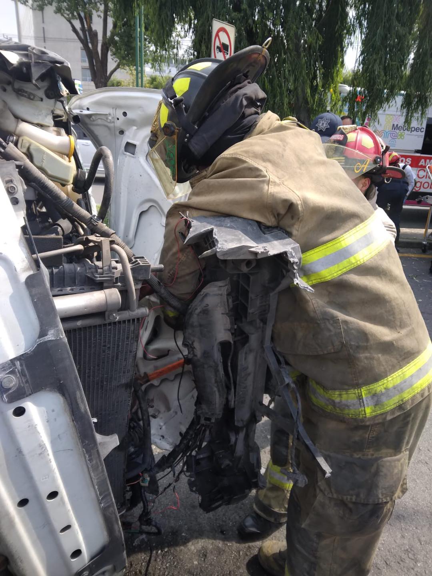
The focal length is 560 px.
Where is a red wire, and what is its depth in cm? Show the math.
Position in the image: (179, 261)
Opposite edges: (179, 219), (189, 299)
Span in the image = sqrt((189 - 179)**2 + (299 - 219)**2) = 81 px
Actual span ~ 20.6 cm
Depth = focal length * actual span / span in the image = 560 * 20.6 / 81 = 142.4 cm
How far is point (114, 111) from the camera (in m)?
2.188
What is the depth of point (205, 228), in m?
1.259
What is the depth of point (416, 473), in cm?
221.0
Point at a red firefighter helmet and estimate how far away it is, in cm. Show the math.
Position in the image: (361, 153)
Opposite edges: (331, 136), (403, 177)
Span in the image = sqrt((403 - 331)**2 + (177 - 136)**2) = 83 px
Actual span ~ 38.9 cm
Depth = focal length * actual span / span in the image = 560 * 38.9 / 83 = 262.5 cm
